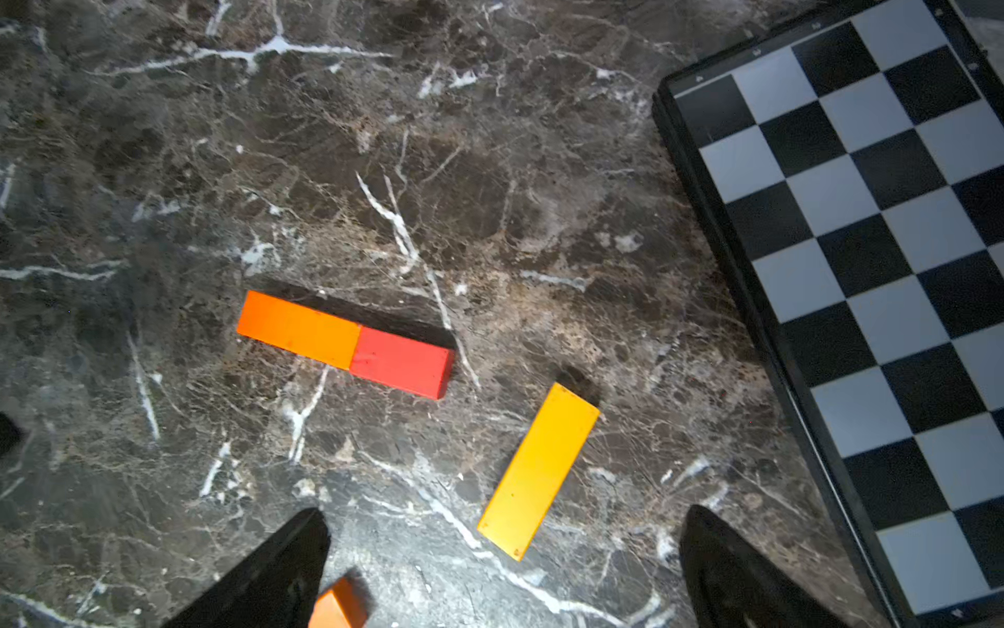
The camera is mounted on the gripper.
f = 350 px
Tell me how far into the scene the yellow block @ (537,469) sits, measured from the camera. 20.0 centimetres
How far is the black-and-grey checkered board @ (869,218) from me, looking through this camera? 17.5 centimetres
What's the grasp width for the yellow block @ (537,469)? 3.0 centimetres
How far is the yellow block @ (537,469) to the black-and-grey checkered board @ (869,218)? 20.7 centimetres
